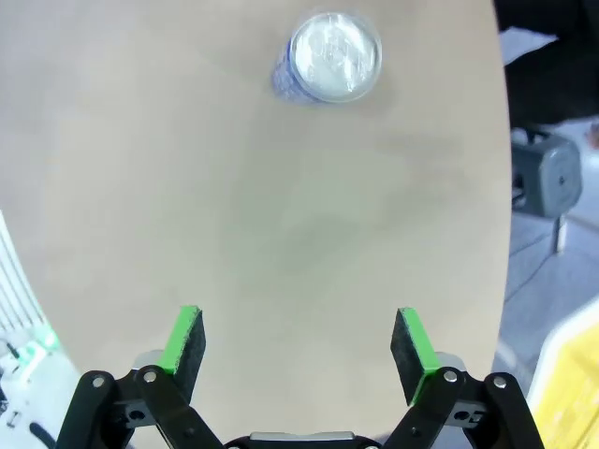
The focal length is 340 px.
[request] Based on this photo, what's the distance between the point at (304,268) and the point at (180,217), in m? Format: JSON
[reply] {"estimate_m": 0.137}
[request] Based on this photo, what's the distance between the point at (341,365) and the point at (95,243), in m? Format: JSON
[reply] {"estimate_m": 0.323}
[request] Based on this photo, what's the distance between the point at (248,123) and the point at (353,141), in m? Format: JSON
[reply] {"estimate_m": 0.100}
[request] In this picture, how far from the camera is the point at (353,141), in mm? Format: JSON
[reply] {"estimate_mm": 314}
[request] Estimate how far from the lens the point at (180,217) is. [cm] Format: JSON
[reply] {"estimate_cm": 31.1}
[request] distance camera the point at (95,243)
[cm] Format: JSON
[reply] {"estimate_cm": 30.3}
